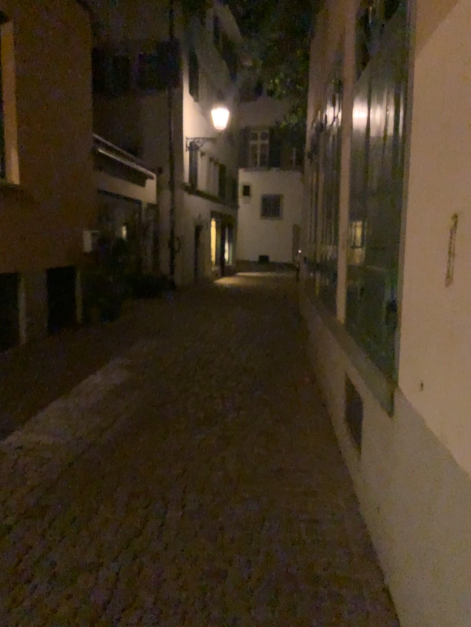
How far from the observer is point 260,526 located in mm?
2746

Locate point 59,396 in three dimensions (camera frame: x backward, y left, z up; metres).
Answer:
(-4.86, 1.61, -0.83)

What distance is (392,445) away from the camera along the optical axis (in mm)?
2213

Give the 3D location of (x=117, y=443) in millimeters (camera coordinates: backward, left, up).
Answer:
(-3887, 856, -1004)

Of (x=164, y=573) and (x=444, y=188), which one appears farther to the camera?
(x=164, y=573)

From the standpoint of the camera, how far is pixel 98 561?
2.51m

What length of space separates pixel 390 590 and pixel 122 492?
1.64 m

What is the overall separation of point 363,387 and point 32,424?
8.83 feet

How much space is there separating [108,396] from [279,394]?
1601 millimetres

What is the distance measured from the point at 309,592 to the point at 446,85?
2023 mm

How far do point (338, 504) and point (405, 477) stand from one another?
1.07 metres

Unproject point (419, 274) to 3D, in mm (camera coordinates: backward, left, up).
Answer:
(-1851, -646, 113)

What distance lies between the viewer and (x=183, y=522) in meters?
2.81

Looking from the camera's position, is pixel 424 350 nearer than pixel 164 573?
Yes

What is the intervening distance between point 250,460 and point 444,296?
2282 millimetres

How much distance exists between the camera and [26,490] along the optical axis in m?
3.20

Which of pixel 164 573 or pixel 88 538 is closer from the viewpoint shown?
pixel 164 573

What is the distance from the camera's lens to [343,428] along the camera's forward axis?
11.4ft

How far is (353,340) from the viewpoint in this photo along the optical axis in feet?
10.5

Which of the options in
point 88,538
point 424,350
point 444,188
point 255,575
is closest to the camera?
point 444,188

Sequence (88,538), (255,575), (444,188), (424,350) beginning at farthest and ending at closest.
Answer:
1. (88,538)
2. (255,575)
3. (424,350)
4. (444,188)

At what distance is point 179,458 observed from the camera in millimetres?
3615

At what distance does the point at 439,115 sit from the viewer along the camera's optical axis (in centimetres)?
167
